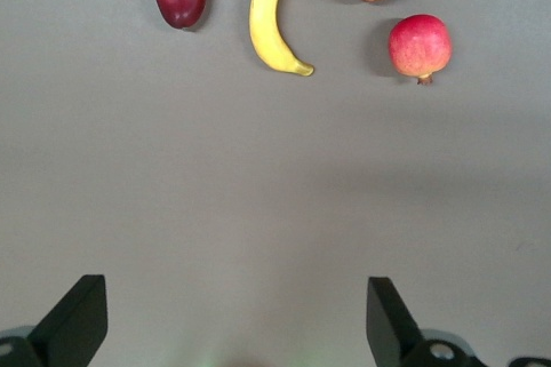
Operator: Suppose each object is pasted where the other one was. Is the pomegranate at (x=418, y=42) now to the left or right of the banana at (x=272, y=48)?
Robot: left
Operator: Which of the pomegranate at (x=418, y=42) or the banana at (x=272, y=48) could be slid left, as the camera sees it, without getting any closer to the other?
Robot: the banana
